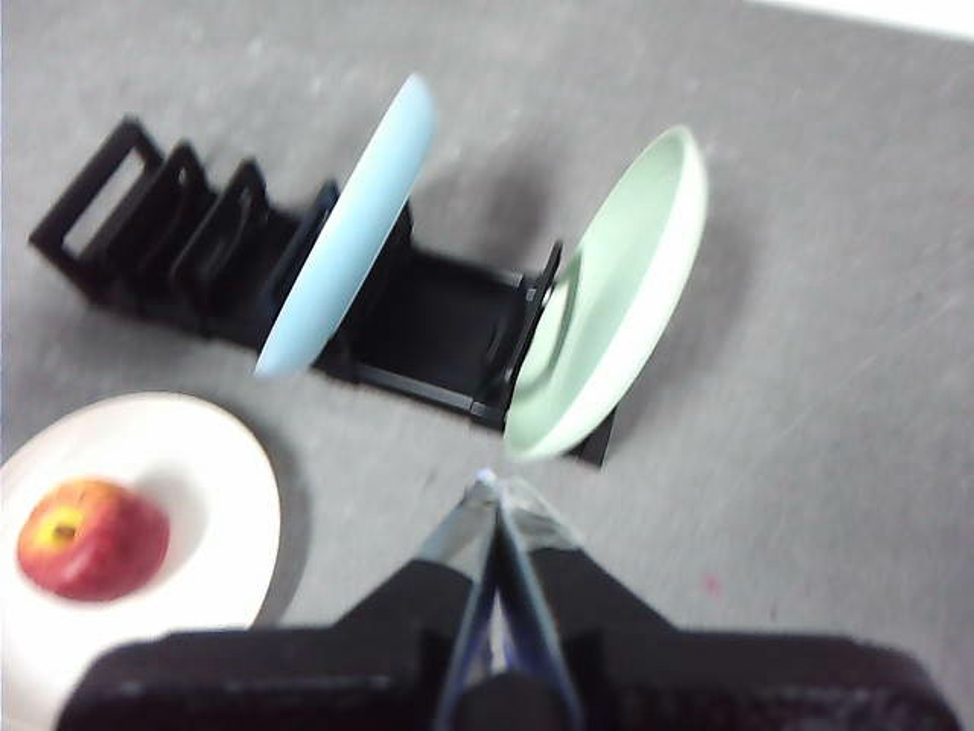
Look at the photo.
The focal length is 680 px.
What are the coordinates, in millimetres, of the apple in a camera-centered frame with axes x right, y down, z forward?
(-215, 95, 366)

